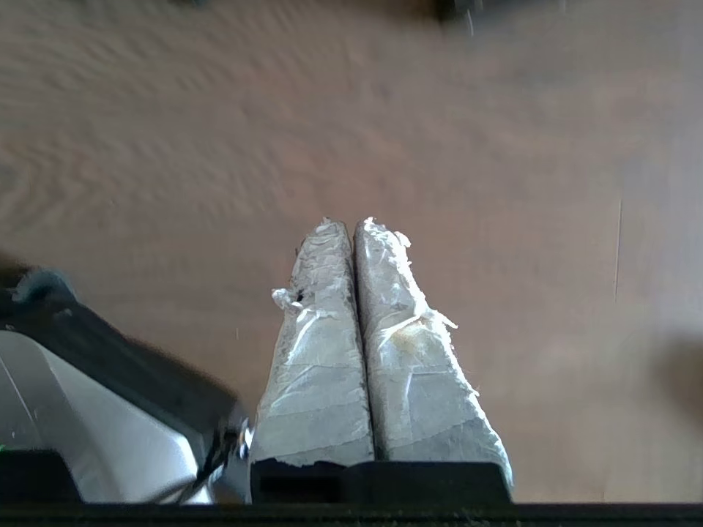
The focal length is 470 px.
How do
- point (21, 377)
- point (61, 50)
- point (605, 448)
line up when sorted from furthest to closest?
1. point (605, 448)
2. point (61, 50)
3. point (21, 377)

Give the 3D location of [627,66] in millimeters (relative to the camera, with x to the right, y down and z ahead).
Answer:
(307, -222, 557)

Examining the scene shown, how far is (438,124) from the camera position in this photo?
554mm

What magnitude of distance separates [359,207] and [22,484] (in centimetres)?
42.0

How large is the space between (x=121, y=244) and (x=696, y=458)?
80.4cm

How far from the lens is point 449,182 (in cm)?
56.7

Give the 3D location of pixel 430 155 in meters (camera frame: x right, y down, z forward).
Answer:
(0.090, -0.125, 0.560)

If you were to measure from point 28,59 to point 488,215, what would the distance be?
0.565 m

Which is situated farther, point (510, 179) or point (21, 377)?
point (510, 179)

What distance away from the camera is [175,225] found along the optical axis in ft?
1.818

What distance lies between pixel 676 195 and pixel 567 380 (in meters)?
0.258

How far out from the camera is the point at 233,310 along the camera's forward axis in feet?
1.897

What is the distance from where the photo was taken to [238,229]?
0.560 meters

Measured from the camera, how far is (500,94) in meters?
0.553

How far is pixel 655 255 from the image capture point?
1.978 ft

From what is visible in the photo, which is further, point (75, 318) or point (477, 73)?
point (477, 73)

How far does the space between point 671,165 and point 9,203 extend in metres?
0.788

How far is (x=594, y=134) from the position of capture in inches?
22.37

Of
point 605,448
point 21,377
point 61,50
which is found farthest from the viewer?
point 605,448

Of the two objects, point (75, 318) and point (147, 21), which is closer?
point (75, 318)

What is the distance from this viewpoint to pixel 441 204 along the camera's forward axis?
571 millimetres

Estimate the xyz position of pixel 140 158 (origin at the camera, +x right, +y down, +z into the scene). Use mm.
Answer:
(-250, -124, 537)

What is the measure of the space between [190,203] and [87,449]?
0.980ft
